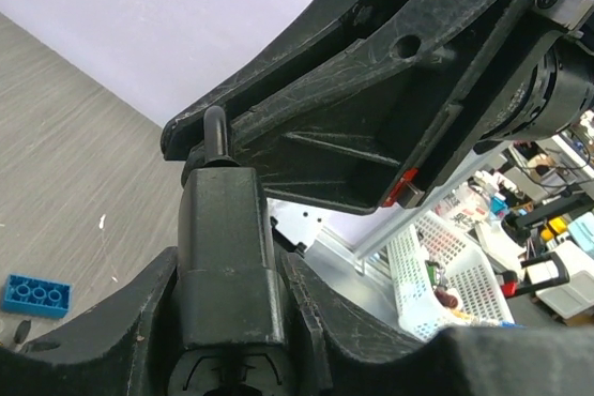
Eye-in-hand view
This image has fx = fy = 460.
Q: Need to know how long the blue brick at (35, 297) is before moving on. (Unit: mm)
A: 64 mm
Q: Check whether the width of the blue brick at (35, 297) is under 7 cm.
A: yes
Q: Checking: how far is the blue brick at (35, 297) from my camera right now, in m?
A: 0.471 m
